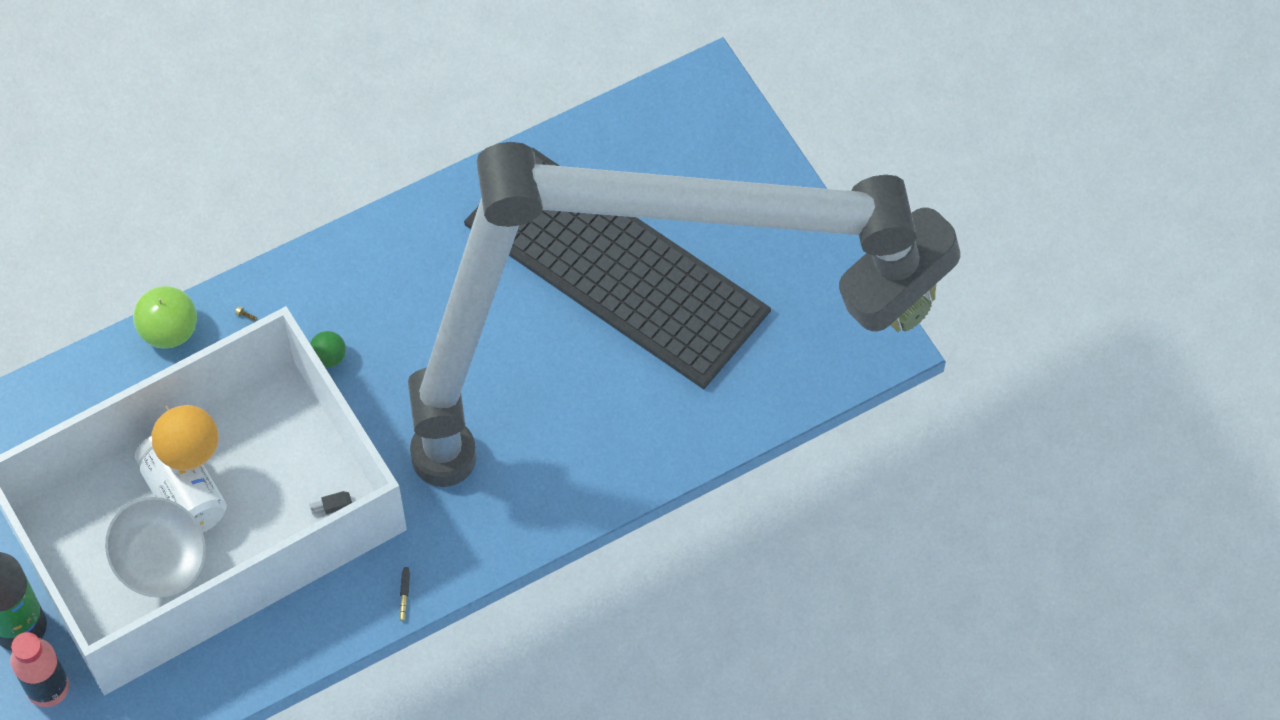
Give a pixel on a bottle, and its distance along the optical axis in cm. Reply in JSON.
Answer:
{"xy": [38, 670], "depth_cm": 298.4}

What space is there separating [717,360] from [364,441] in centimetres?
43.5

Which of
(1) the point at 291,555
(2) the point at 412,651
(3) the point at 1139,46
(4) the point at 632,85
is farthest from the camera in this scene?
(3) the point at 1139,46

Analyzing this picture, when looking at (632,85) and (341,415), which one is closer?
(341,415)

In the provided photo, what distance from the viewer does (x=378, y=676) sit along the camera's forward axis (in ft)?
12.816

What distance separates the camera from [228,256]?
4.212 meters

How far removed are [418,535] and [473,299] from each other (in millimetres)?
422

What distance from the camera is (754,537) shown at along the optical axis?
4.004 metres

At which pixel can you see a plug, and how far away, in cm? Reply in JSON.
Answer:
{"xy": [331, 503], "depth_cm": 316.1}

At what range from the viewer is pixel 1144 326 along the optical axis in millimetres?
4162

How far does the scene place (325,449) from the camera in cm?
320.5

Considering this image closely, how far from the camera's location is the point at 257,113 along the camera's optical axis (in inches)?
170.37

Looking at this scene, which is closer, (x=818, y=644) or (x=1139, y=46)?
(x=818, y=644)

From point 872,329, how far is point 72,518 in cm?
93.7

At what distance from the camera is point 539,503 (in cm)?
317.8

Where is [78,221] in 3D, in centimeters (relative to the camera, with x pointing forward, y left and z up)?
(423.9, 84.9, 20.9)

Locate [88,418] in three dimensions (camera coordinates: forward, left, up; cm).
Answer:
(309.7, 60.9, -6.5)

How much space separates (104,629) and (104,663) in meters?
0.103

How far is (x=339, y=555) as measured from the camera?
311.7 cm
